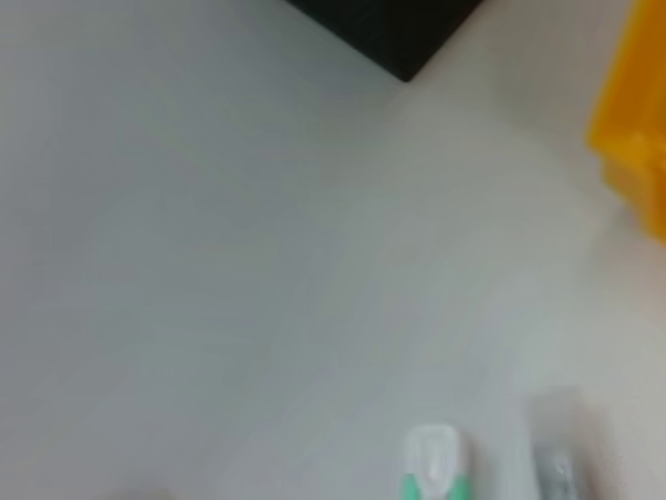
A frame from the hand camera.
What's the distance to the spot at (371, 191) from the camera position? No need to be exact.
31 cm
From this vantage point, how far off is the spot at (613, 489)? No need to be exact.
27 cm
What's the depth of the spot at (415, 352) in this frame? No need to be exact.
29 cm
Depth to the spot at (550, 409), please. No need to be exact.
28 cm
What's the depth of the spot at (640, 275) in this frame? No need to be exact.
29 cm
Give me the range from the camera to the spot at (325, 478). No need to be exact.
29 cm
